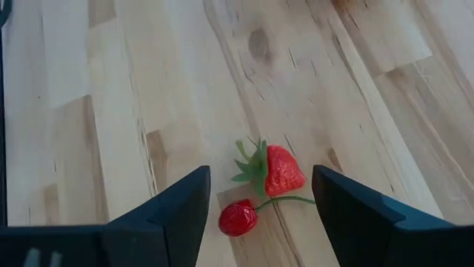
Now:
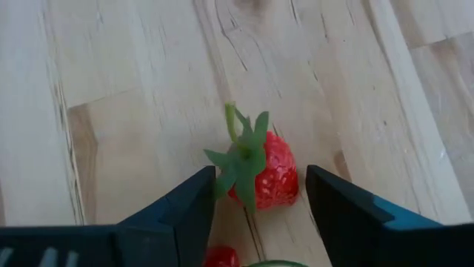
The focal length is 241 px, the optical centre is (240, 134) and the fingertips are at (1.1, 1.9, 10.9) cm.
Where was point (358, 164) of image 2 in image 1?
[345, 156]
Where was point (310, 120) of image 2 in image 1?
[309, 129]
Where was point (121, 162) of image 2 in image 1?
[183, 168]
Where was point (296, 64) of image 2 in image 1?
[297, 93]
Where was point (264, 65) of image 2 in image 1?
[275, 95]
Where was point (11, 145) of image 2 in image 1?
[110, 160]
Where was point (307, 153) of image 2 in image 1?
[309, 151]
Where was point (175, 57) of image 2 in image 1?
[215, 94]
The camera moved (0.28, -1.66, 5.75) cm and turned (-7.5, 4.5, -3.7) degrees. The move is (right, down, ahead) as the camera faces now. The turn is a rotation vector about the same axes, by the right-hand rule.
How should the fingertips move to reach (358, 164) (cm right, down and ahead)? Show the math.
Match in image 1: (345, 156)
Lens distortion: small
Corrected for the turn = (345, 156) rotated by (7.5, -4.5, 3.7) degrees = (322, 130)
Disparity in x = 322 − 358 = -36 px
Pixels from centre = 322 − 240 = 82 px
Depth = (focal length × move right − pixels from centre × move ahead) ÷ disparity = (241 × 0.28 − 82 × 5.75) ÷ (-36) = (67.48 − 471.5) ÷ (-36) = -404.02 ÷ (-36) = 11.2 cm
Right of the camera = (x − centre x) × depth ÷ focal length = (358 − 240) × 11.2 ÷ 241 = 5.5 cm
Down from the camera = (y − centre y) × depth ÷ focal length = (164 − 134) × 11.2 ÷ 241 = 1.4 cm
From the fingertips = (right, down, depth) − fingertips = (5.5, 1.4, 11.2) − (1.1, 1.9, 10.9) = (4.4, -0.5, 0.3) cm
Between the fingers? maybe
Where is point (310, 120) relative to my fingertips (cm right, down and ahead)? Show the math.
Match in image 1: (309, 129)
Lens distortion: small
Corrected for the turn = (309, 129) rotated by (7.5, -4.5, 3.7) degrees = (291, 101)
Disparity in x = 291 − 310 = -19 px
Pixels from centre = 291 − 240 = 51 px
Depth = (focal length × move right − pixels from centre × move ahead) ÷ disparity = (241 × 0.28 − 51 × 5.75) ÷ (-19) = (67.48 − 293.25) ÷ (-19) = -225.77 ÷ (-19) = 11.9 cm
Right of the camera = (x − centre x) × depth ÷ focal length = (310 − 240) × 11.9 ÷ 241 = 3.5 cm
Down from the camera = (y − centre y) × depth ÷ focal length = (120 − 134) × 11.9 ÷ 241 = -0.7 cm
From the fingertips = (right, down, depth) − fingertips = (3.5, -0.7, 11.9) − (1.1, 1.9, 10.9) = (2.4, -2.6, 1.0) cm
Between the fingers? no
